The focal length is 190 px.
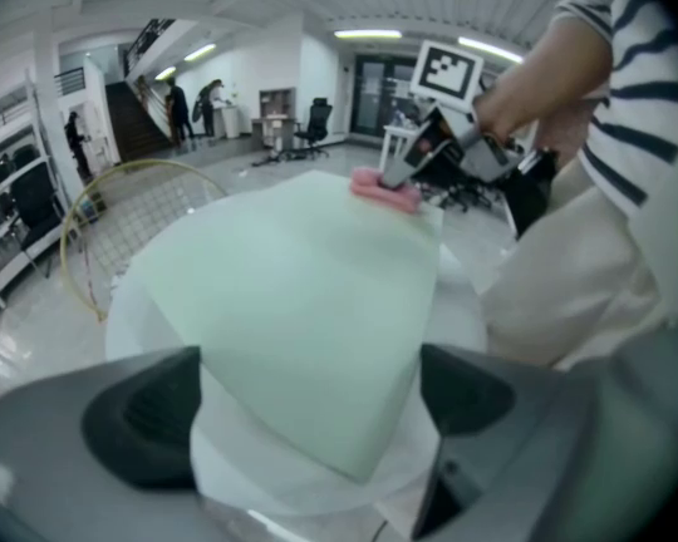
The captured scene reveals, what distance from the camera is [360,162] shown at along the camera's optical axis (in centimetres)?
321.9

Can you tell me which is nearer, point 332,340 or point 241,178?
point 332,340

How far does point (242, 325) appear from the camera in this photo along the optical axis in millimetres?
100

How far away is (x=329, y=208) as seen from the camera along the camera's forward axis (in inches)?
8.90

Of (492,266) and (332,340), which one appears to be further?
(492,266)

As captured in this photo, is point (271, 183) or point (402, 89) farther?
point (402, 89)

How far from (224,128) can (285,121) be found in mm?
1786

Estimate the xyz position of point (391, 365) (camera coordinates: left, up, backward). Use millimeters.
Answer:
(-30, -53, -100)

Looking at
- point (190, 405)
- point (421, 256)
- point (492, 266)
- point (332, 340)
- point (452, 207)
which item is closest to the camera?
point (190, 405)

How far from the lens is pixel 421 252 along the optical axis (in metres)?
0.185

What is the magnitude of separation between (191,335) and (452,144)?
12.35 inches

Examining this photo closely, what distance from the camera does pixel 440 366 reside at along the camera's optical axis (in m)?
0.082

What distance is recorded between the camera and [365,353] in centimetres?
10.3

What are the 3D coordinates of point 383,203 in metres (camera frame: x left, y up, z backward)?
(-0.063, 0.092, -0.251)

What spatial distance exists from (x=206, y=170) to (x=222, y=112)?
1.763 metres

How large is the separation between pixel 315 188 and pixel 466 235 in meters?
2.223

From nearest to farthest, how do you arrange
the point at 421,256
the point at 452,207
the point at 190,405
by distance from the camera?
1. the point at 190,405
2. the point at 421,256
3. the point at 452,207

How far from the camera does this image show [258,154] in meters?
3.062

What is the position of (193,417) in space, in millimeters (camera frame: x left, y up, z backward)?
(66, -72, -63)

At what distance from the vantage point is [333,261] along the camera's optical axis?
13.3 centimetres

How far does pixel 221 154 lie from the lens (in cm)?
275.8

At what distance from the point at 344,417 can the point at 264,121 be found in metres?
4.182

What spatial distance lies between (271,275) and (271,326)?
0.035 m
